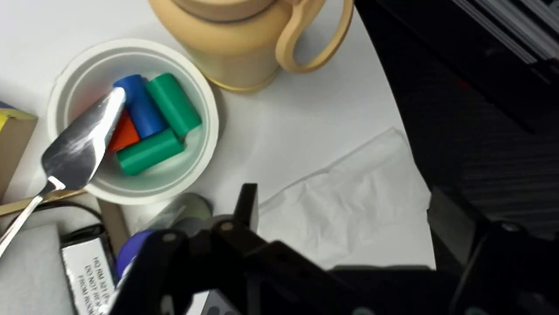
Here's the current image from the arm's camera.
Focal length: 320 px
the napkin @ x=349, y=198 camera distance	38.5 cm.
estimated 3D distance, the napkin @ x=349, y=198 to the surface at x=479, y=117	104.1 cm.
which nearer the surface at x=332, y=288 vs the surface at x=139, y=208	The surface at x=332, y=288.
